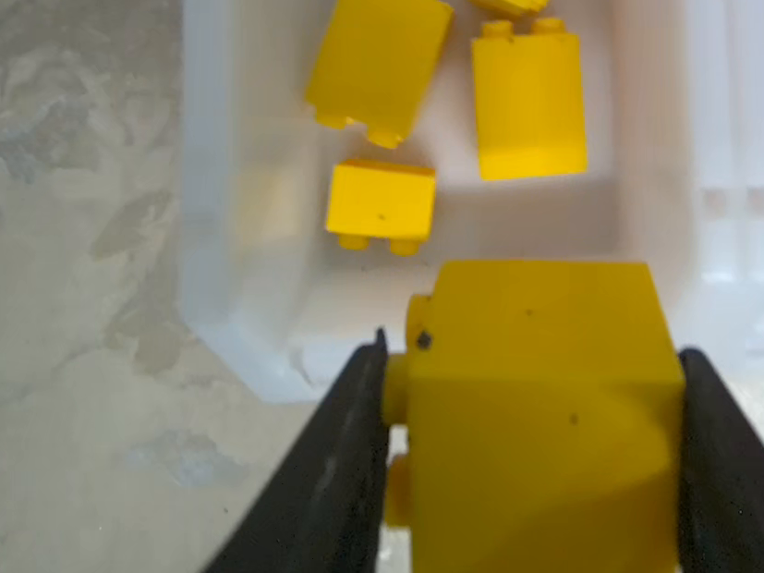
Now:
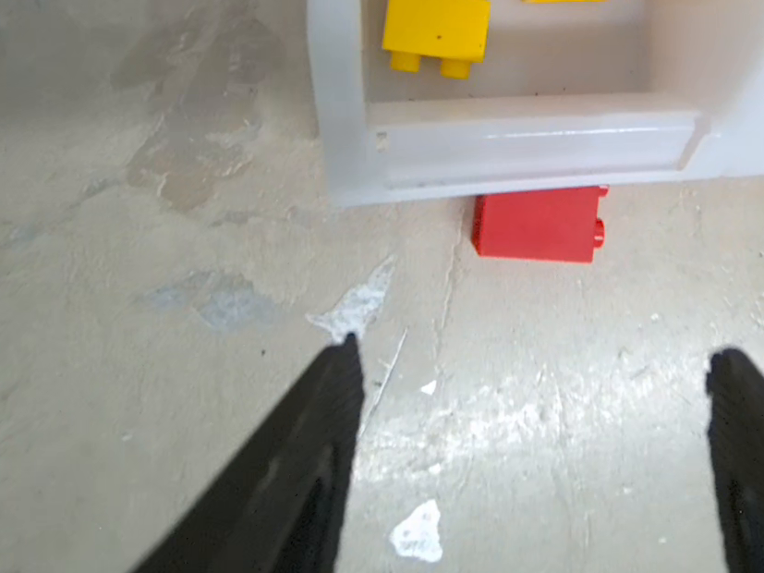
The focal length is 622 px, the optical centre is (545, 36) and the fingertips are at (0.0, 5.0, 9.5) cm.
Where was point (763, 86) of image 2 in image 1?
[694, 316]
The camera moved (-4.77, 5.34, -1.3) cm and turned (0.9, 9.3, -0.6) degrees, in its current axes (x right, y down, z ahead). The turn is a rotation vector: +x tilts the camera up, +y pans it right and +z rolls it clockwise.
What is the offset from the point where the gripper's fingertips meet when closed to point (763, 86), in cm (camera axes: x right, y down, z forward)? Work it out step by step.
Match in image 1: (694, 316)
Lens distortion: small
Without the rotation = (694, 316) rotated by (-0.9, -9.3, 0.6) degrees = (588, 322)
Shift in y = 322 − 86 = 236 px
Pixels from centre = 322 − 36 = 286 px
Depth = (focal length × move down − pixels from centre × move ahead) / shift = (622 × 5.34 − 286 × (-1.3)) / 236 = (3321.48 − (-371.8)) / 236 = 3693.28 / 236 = 15.6 cm
Right of the camera = (x − centre x) × depth / focal length = (763 − 545) × 15.6 / 622 = 5.5 cm
Down from the camera = (y − centre y) × depth / focal length = (86 − 36) × 15.6 / 622 = 1.3 cm
Offset = (right, down, depth) − fingertips = (5.5, 1.3, 15.6) − (0.0, 5.0, 9.5) = (5.5, -3.7, 6.1) cm
If I closed now, would that point be between the fingertips? no
